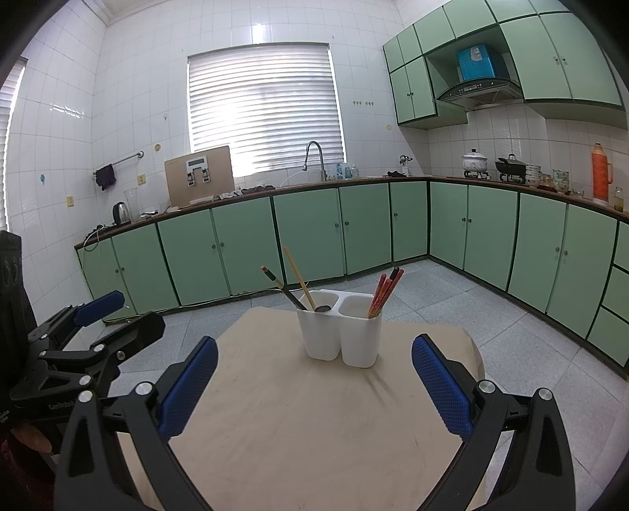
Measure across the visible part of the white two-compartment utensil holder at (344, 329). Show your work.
Actual size ≈ 14.4 cm
Edge pixels: (299, 323), (380, 332)
Size in the image = √((380 − 299)² + (332 − 323)²) = 81 px
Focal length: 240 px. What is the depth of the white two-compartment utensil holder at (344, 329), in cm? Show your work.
Depth = focal length × actual size / size in the image = 240 × 14.4 / 81 = 42.7 cm
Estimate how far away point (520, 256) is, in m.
1.131
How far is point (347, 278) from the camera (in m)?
1.991
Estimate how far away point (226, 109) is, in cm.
176.2
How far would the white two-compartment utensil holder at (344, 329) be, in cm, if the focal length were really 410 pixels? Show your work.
Depth = focal length × actual size / size in the image = 410 × 14.4 / 81 = 72.9 cm
